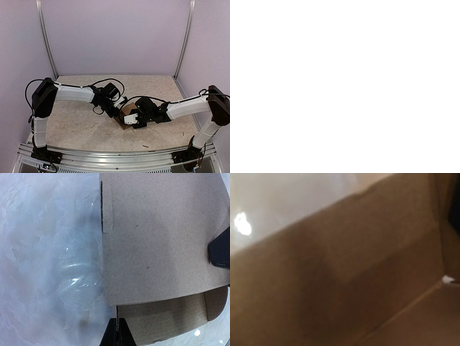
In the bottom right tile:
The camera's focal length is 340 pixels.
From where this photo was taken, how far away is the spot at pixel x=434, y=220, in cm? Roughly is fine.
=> 14 cm
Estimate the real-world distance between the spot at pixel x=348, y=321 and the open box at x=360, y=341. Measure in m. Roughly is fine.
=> 0.01 m
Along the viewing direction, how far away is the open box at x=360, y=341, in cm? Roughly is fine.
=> 13 cm
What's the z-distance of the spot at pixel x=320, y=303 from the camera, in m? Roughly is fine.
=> 0.12 m
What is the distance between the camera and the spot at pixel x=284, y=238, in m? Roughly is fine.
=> 0.11 m
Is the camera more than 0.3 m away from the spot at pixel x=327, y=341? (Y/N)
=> N
